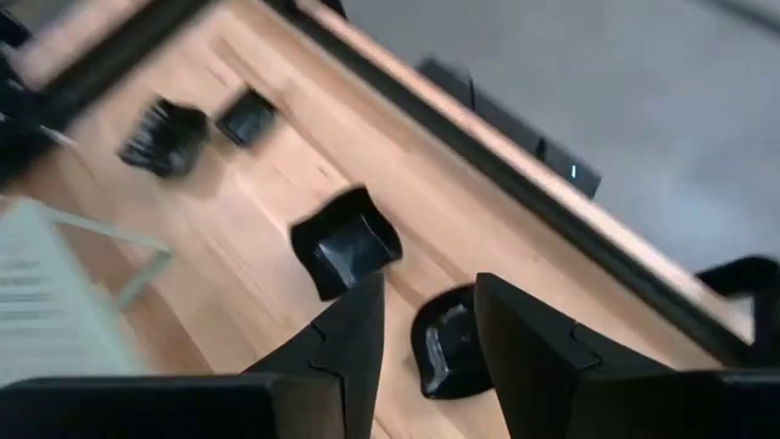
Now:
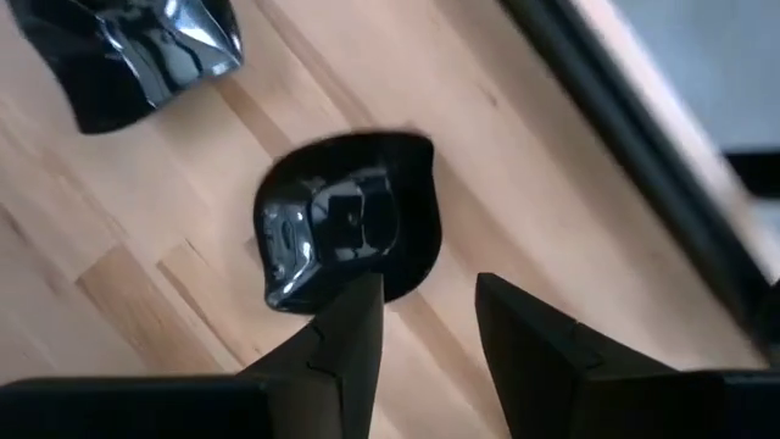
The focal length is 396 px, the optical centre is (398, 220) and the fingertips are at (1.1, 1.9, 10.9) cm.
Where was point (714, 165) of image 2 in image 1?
[690, 282]
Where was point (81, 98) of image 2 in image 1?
[316, 284]
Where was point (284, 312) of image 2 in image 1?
[432, 399]
